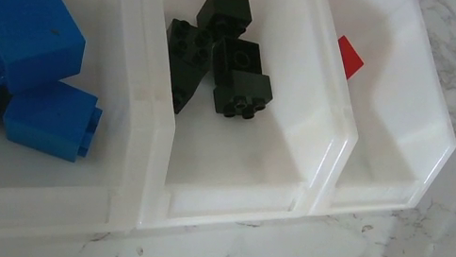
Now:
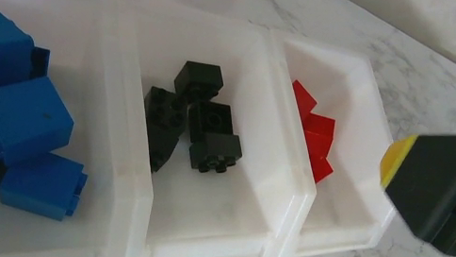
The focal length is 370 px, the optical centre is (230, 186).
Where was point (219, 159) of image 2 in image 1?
[246, 101]
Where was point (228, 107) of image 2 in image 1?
[257, 45]
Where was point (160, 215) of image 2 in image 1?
[183, 162]
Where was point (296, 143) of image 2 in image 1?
[336, 76]
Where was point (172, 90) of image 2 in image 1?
[195, 25]
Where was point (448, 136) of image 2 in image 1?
moved
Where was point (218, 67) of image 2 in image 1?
[246, 0]
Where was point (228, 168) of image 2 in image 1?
[256, 113]
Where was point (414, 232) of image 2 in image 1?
moved
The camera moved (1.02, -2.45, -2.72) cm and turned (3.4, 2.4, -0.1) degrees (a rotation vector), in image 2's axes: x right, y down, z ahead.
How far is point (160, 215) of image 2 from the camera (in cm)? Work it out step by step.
Same point in image 1: (183, 162)
Lens distortion: small
With the camera's turn undone = (183, 162) rotated by (-3.4, -2.4, 0.1) degrees = (167, 184)
Disparity in y = 184 - 215 = -31 px
Pixels from centre = 184 - 186 = -2 px
Depth = (focal length · move down - pixels from centre · move ahead) / disparity = (370 · (-2.45) - (-2) · (-2.72)) / (-31) = (-906.5 - 5.44) / (-31) = -911.94 / (-31) = 29.4 cm
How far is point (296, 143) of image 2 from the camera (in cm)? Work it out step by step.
Same point in image 1: (336, 76)
Lens distortion: small
With the camera's turn undone = (336, 76) rotated by (-3.4, -2.4, 0.1) degrees = (318, 101)
Disparity in y = 101 - 143 = -42 px
Pixels from centre = 101 - 186 = -85 px
Depth = (focal length · move down - pixels from centre · move ahead) / disparity = (370 · (-2.45) - (-85) · (-2.72)) / (-42) = (-906.5 - 231.2) / (-42) = -1137.7 / (-42) = 27.1 cm
